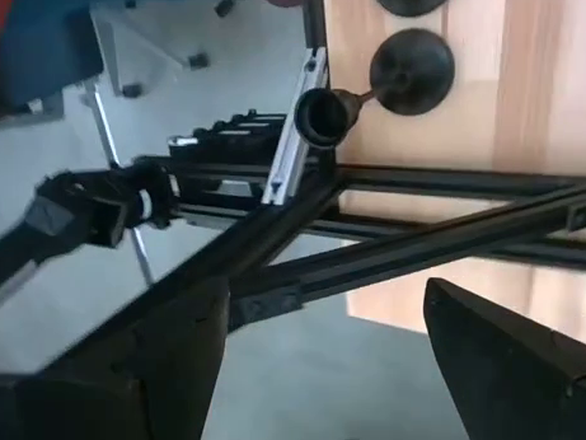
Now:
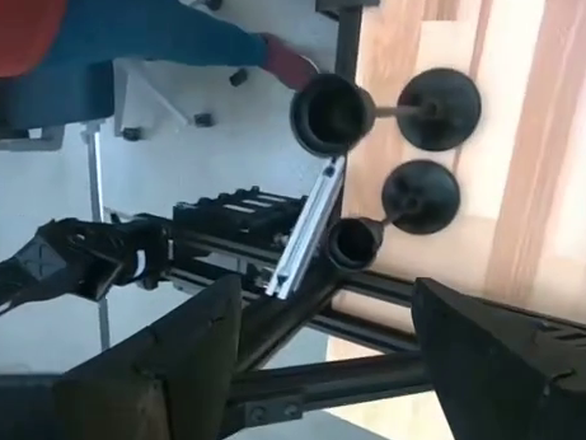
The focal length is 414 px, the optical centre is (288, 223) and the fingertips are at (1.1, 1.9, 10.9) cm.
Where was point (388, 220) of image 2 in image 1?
[370, 95]
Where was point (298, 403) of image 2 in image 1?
[296, 294]
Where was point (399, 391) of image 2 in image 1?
[402, 270]
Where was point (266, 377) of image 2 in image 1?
[259, 273]
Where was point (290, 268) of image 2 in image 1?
[283, 174]
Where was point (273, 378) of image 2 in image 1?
[267, 273]
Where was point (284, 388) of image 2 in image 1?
[278, 281]
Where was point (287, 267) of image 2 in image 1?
[280, 173]
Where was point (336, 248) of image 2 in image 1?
[309, 127]
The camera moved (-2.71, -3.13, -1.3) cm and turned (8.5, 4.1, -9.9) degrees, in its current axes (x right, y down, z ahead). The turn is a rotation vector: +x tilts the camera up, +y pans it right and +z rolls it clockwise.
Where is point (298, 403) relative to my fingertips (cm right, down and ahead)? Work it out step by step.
Same point in image 1: (296, 294)
Lens distortion: small
Without the rotation = (296, 294) rotated by (-8.5, -4.1, 9.9) degrees = (248, 357)
Shift in x = 248 − 298 = -50 px
Pixels from centre = 248 − 288 = -40 px
Depth = (focal length × move right − pixels from centre × move ahead) / shift = (414 × (-2.71) − (-40) × (-1.3)) / (-50) = (-1121.94 − 52) / (-50) = -1173.94 / (-50) = 23.5 cm
Right of the camera = (x − centre x) × depth / focal length = (298 − 288) × 23.5 / 414 = 0.6 cm
Down from the camera = (y − centre y) × depth / focal length = (403 − 223) × 23.5 / 414 = 10.2 cm
From the fingertips = (right, down, depth) − fingertips = (0.6, 10.2, 23.5) − (1.1, 1.9, 10.9) = (-0.5, 8.3, 12.6) cm
Is that point where the fingertips would close? no
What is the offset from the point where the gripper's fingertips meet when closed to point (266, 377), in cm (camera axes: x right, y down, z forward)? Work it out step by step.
Same point in image 1: (259, 273)
Lens distortion: small
Without the rotation = (259, 273) rotated by (-8.5, -4.1, 9.9) degrees = (214, 329)
Shift in x = 214 − 266 = -52 px
Pixels from centre = 214 − 288 = -74 px
Depth = (focal length × move right − pixels from centre × move ahead) / shift = (414 × (-2.71) − (-74) × (-1.3)) / (-52) = (-1121.94 − 96.2) / (-52) = -1218.14 / (-52) = 23.4 cm
Right of the camera = (x − centre x) × depth / focal length = (266 − 288) × 23.4 / 414 = -1.2 cm
Down from the camera = (y − centre y) × depth / focal length = (377 − 223) × 23.4 / 414 = 8.7 cm
From the fingertips = (right, down, depth) − fingertips = (-1.2, 8.7, 23.4) − (1.1, 1.9, 10.9) = (-2.3, 6.8, 12.5) cm
Is that point where the fingertips would close? no
